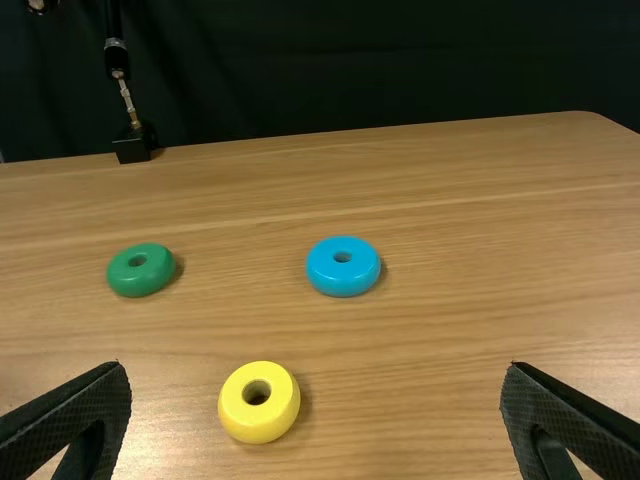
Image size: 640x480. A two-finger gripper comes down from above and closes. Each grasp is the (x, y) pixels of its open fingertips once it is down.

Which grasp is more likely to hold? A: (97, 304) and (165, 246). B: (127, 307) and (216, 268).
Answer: A

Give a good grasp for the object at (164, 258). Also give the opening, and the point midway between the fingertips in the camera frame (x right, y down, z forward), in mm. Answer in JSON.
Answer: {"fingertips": [[98, 293], [186, 258]], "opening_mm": 79, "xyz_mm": [-153, 30, 349]}

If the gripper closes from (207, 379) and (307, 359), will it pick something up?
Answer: No

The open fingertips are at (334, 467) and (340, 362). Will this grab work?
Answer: No

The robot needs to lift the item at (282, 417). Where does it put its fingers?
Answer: [[204, 430], [315, 389]]

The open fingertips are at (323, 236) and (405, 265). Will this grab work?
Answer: No

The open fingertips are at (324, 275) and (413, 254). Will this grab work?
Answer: No

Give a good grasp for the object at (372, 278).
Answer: [[295, 273], [392, 271]]

